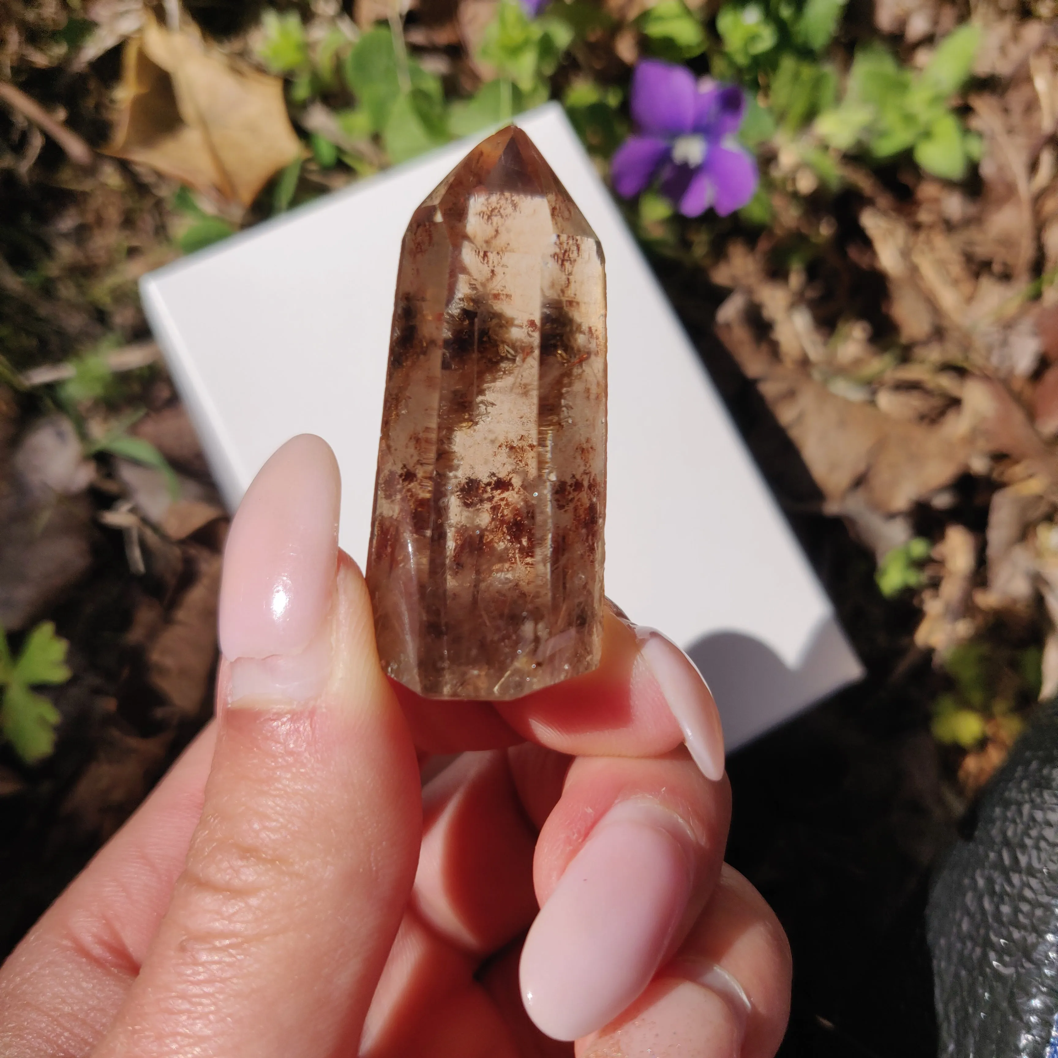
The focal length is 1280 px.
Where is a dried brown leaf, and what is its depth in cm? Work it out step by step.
Position in the image: (864, 444)
Opposite edges: (761, 392), (951, 480)
Span in the image = √((951 - 761)² + (480 - 392)²) = 209 px
Actual span ≈ 3.6 cm
Distance = focal length · actual span / span in the image = 1280 · 3.6 / 209 = 22.0 cm
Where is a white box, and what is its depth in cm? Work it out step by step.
Position in the image: (665, 421)
Opposite edges: (204, 252), (860, 670)
Span in the image = √((860 - 204)² + (670 - 252)²) = 778 px
Actual span ≈ 12.0 cm
Distance = focal length · actual span / span in the image = 1280 · 12.0 / 778 = 19.7 cm
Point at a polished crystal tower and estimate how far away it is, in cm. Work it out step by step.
Position in the image: (493, 436)
Opposite edges: (480, 694), (510, 127)
Span in the image = √((510 - 480)² + (694 - 127)²) = 568 px
Actual span ≈ 6.1 cm
Distance = focal length · actual span / span in the image = 1280 · 6.1 / 568 = 13.7 cm
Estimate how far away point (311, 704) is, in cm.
14.2
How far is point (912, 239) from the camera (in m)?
0.232
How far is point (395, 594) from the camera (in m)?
0.138
